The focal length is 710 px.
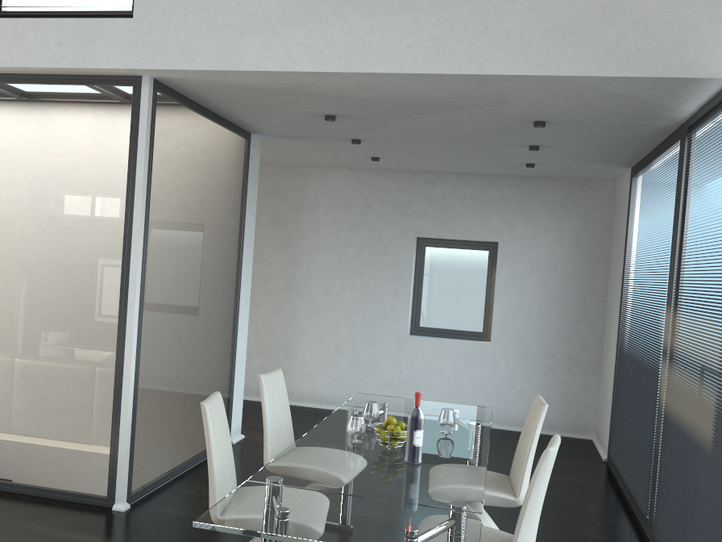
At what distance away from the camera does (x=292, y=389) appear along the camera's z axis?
26.6ft

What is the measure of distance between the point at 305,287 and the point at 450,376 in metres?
1.90

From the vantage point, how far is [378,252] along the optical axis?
7.93 m

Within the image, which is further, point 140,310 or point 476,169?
point 476,169

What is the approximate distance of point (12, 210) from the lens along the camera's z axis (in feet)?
15.1

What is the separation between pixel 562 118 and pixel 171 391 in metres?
3.26

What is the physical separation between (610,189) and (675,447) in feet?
12.6

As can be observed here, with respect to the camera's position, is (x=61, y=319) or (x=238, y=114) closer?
(x=61, y=319)

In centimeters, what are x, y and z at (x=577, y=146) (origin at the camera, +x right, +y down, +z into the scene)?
(172, -99, 571)

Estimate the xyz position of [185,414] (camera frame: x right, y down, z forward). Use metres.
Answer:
(-1.30, 1.07, 5.27)

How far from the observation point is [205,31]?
13.7 feet

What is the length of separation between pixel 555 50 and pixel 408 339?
14.8ft

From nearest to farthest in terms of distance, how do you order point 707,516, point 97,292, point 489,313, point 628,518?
1. point 707,516
2. point 97,292
3. point 628,518
4. point 489,313

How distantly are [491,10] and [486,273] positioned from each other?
171 inches

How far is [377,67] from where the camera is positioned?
157 inches

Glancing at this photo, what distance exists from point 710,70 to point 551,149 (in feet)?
7.53

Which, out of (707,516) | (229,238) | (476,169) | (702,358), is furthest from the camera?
(476,169)

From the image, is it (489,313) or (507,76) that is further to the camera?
(489,313)

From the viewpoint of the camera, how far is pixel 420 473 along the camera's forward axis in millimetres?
3136

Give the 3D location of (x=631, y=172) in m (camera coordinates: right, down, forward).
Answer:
(2.46, -0.90, 6.54)

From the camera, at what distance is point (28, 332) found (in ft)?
15.0

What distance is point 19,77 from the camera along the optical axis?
4593 millimetres

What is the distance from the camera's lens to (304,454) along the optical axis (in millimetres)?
3298
